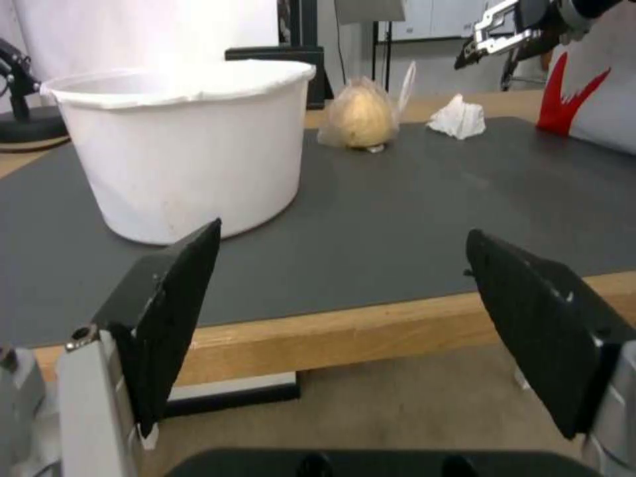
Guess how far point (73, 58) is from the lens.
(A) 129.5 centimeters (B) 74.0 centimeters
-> (B) 74.0 centimeters
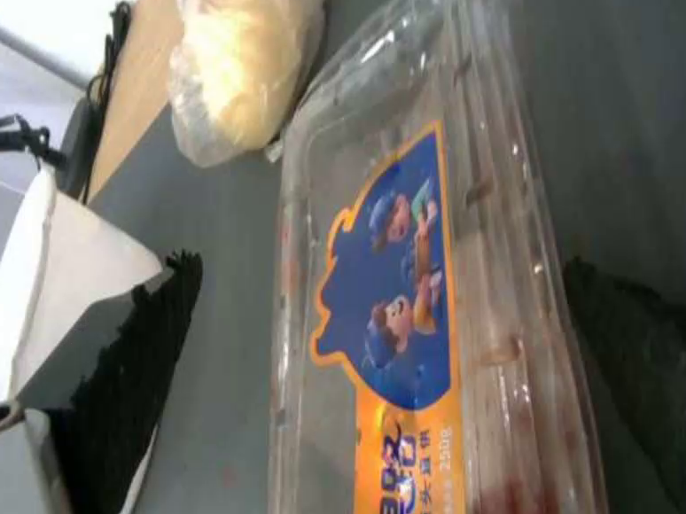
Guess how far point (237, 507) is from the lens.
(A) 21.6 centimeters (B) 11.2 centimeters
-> (A) 21.6 centimeters
